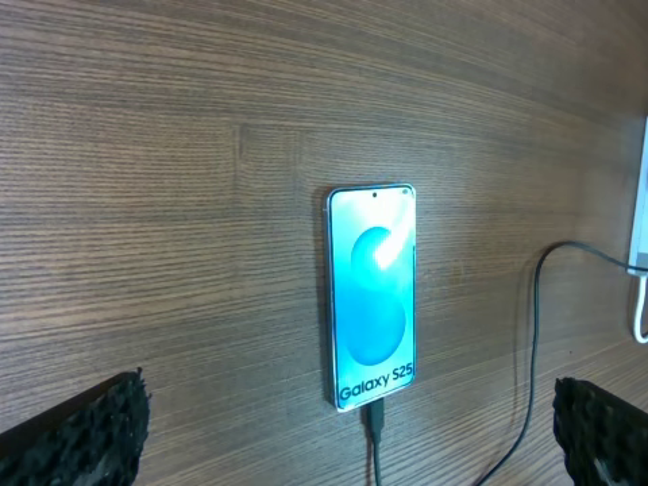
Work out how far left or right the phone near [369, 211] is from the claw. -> 0.6 centimeters right
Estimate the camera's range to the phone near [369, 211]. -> 27.6 centimeters
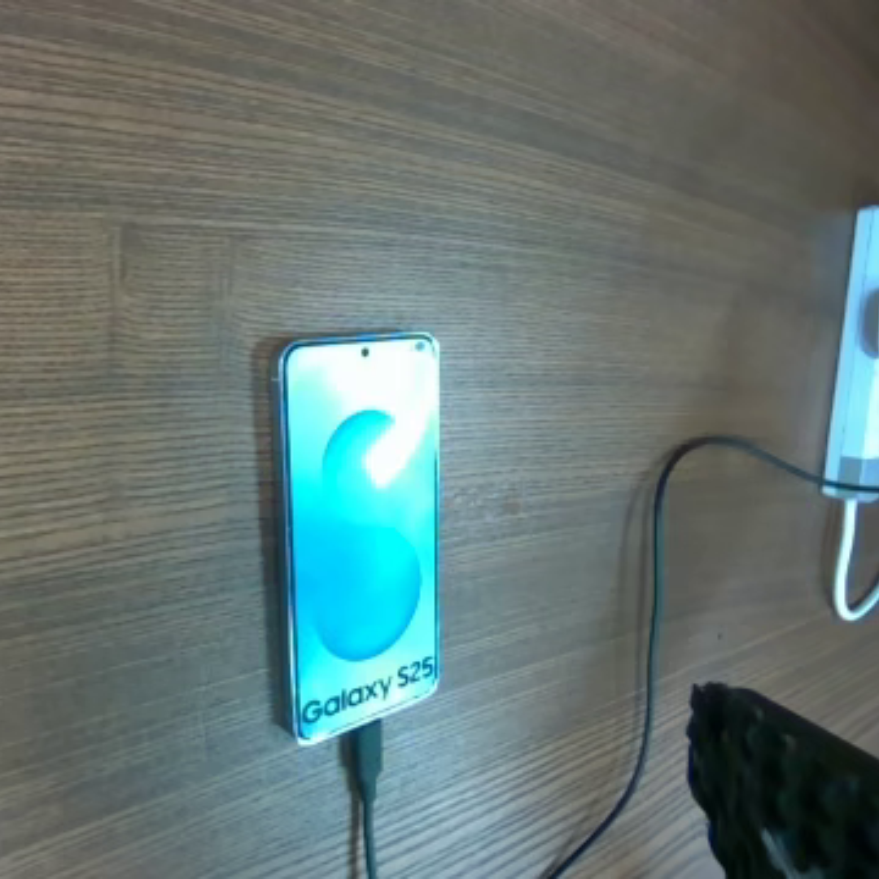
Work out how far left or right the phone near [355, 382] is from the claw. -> 0.6 centimeters right
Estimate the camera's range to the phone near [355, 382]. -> 27.6 centimeters
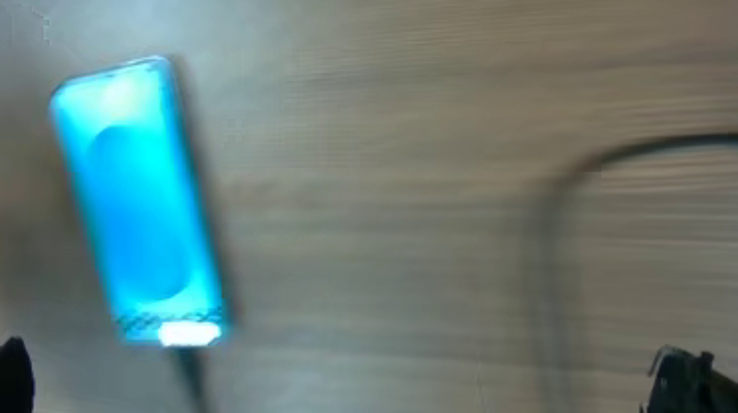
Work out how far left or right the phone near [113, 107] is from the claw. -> 11.5 centimeters left
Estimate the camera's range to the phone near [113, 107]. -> 31.8 centimeters
